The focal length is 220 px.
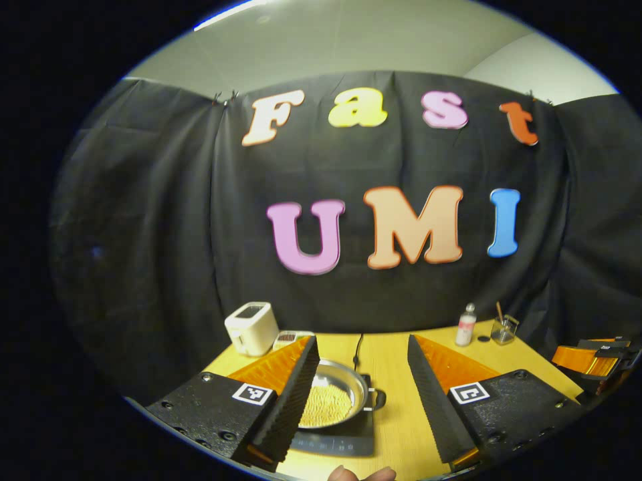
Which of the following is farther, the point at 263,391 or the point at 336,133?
the point at 336,133

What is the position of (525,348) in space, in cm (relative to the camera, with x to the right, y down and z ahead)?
(66.9, 42.8, 37.5)

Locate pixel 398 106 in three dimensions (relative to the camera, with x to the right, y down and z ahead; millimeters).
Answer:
(263, -592, 630)

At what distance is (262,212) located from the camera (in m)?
0.805

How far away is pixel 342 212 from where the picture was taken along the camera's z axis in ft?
2.371

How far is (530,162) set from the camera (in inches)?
20.03

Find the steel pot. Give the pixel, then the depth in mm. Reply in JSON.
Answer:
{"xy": [338, 394], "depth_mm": 381}

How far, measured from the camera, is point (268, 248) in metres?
0.812

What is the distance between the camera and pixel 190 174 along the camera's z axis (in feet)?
2.487

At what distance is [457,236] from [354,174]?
44.3cm

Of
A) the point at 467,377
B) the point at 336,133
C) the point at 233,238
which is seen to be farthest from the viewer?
the point at 233,238

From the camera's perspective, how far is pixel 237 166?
2.697 ft

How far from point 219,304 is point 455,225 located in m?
1.001

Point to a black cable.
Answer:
(358,347)

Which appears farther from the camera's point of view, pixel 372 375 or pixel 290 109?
pixel 290 109

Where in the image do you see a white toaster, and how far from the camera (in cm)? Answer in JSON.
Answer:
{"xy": [251, 327], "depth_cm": 60.6}

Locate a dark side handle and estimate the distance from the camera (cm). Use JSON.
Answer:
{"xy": [378, 401], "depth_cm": 35.6}

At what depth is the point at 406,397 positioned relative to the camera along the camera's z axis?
372 mm

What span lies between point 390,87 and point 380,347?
3.766ft

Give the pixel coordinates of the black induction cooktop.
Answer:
(335, 442)

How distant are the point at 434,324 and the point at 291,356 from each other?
810mm

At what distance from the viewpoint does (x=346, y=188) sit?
0.712 metres
